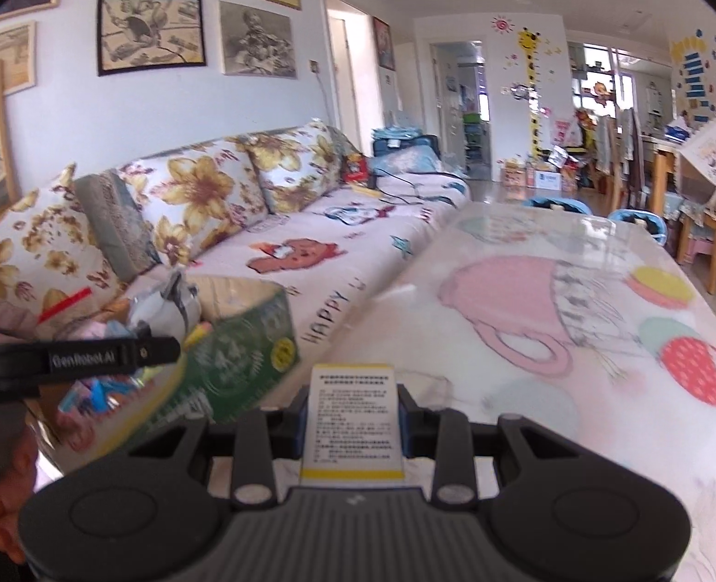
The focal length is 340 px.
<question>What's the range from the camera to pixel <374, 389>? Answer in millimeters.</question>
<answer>About 113 mm.</answer>
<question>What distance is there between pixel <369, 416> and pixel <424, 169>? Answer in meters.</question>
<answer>About 1.85 m.</answer>
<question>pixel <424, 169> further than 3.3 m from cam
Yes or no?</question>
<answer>No.</answer>
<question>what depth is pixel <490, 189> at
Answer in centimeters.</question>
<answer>About 368 cm.</answer>
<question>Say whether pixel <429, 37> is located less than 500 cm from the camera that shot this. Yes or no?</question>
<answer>Yes.</answer>
